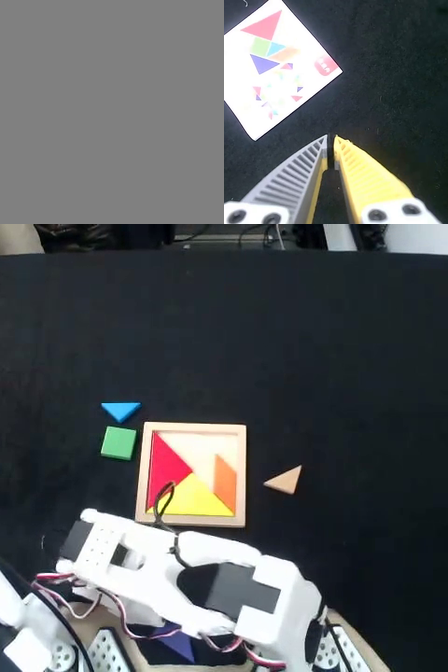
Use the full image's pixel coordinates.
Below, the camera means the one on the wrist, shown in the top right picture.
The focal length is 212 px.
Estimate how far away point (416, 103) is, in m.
0.188
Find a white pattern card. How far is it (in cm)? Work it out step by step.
Position in the image: (267, 65)
Edge pixels: (224, 100), (310, 33)
Span in pixels = √((310 - 224)² + (100 - 33)²) = 109 px
Physical span ≈ 9.9 cm
Distance = focal length × physical span / span in pixels = 212 × 9.9 / 109 = 19.3 cm
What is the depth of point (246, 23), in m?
0.201
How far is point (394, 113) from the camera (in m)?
0.187
